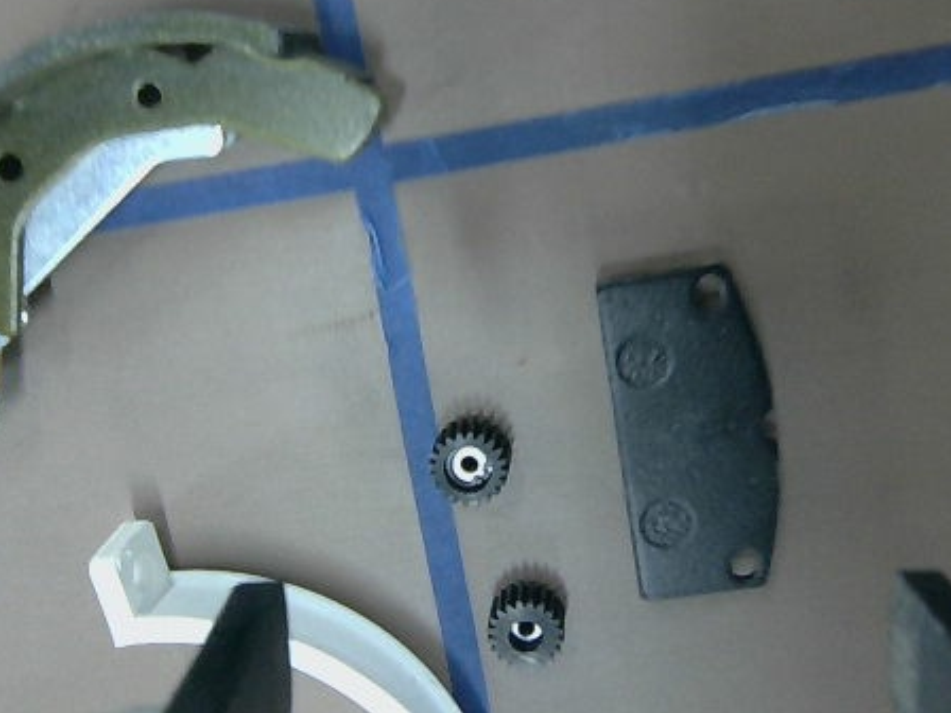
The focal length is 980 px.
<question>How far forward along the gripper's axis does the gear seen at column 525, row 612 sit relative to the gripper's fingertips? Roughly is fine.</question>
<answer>0.11 m</answer>
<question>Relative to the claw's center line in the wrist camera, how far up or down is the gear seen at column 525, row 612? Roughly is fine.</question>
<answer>0.06 m down</answer>
